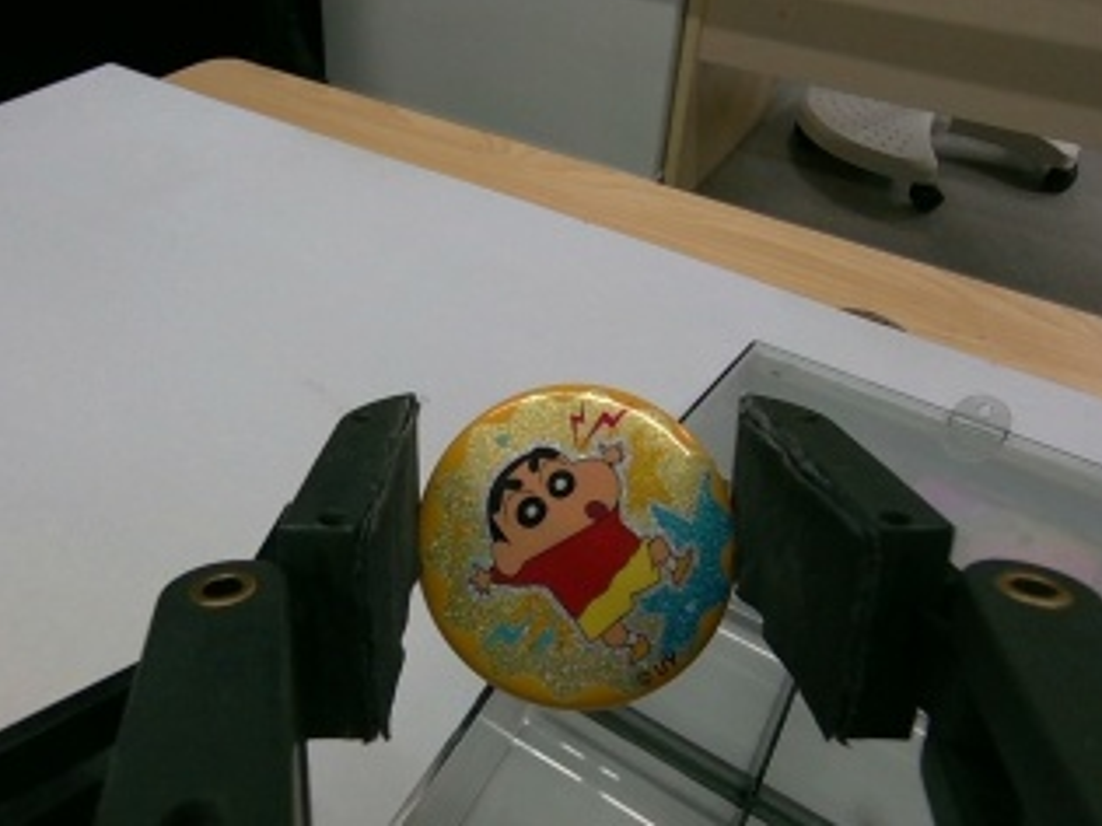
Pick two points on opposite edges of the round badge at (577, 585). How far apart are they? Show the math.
Physical span ≈ 3.8 cm
Opposite edges: (577, 386), (577, 705)
Apparent span = 705 - 386 = 319 px
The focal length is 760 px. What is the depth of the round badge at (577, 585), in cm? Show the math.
Distance = focal length * physical span / apparent span = 760 * 3.8 / 319 = 9.1 cm
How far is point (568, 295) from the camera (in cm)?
35.2
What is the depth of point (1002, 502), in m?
0.265
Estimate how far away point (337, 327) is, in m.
0.335
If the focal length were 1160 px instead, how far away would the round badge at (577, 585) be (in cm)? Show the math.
Distance = focal length * physical span / apparent span = 1160 * 3.8 / 319 = 13.8 cm
